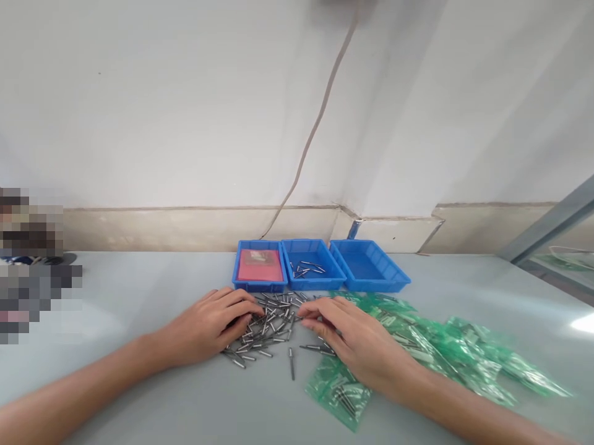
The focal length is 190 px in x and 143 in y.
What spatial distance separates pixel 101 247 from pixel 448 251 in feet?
3.489

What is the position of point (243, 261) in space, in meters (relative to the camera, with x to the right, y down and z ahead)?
(-0.106, 0.102, 0.372)

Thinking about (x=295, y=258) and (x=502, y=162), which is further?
(x=502, y=162)

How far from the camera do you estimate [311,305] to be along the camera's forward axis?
10.93 inches

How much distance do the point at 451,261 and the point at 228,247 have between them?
55.7 cm

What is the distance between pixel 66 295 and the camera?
0.290 m

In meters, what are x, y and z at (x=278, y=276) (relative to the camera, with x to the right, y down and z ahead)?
(-0.036, 0.129, 0.358)

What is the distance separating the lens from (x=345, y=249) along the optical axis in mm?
494

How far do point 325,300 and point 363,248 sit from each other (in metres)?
0.264

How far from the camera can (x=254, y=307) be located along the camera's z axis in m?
0.294

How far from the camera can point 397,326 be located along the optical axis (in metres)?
0.344

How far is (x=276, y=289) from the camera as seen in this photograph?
1.219 feet

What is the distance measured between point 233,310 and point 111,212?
18.23 inches

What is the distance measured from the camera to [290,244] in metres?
0.473

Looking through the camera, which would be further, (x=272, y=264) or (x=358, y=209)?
(x=358, y=209)

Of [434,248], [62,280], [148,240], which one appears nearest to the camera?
[62,280]

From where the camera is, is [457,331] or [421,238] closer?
[457,331]

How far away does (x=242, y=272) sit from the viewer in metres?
0.343

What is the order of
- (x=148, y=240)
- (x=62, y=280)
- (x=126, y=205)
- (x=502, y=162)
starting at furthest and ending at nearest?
1. (x=502, y=162)
2. (x=148, y=240)
3. (x=126, y=205)
4. (x=62, y=280)

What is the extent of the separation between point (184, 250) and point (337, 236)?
0.428 m

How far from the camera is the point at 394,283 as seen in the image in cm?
38.1

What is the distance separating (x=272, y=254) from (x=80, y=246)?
589mm

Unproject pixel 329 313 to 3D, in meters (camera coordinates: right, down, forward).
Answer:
(0.037, 0.148, 0.259)
